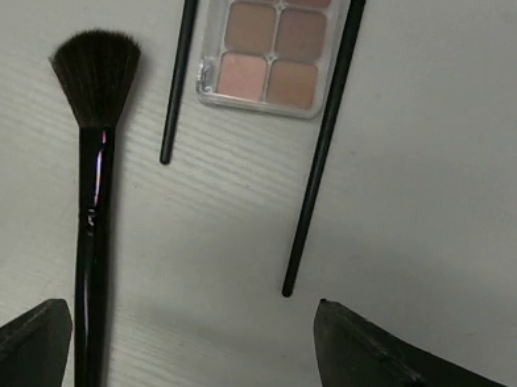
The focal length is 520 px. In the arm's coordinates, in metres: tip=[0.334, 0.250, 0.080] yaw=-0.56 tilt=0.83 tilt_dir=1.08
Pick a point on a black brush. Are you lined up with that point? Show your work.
Black brush: pixel (95, 63)
Spot straight below the gripper: (207, 281)
Error right in the image ≈ -0.045 m
Error up in the image ≈ 0.092 m
Image right, in the arm's axes = (cos(yaw), sin(yaw)) = (cos(-0.56), sin(-0.56)) = (0.847, -0.531)
Image up, in the arm's axes = (-sin(yaw), cos(yaw)) = (0.531, 0.847)
Move = error right · image right + error up · image up = -0.045 · (0.847, -0.531) + 0.092 · (0.531, 0.847) = (0.011, 0.102) m
Target = tip + move = (0.334, 0.250) + (0.011, 0.102) = (0.345, 0.352) m
Distance to move = √(0.011² + 0.102²) = 0.103 m
Lined up (within 0.02 m)? 0.103 ≥ 0.02, so no
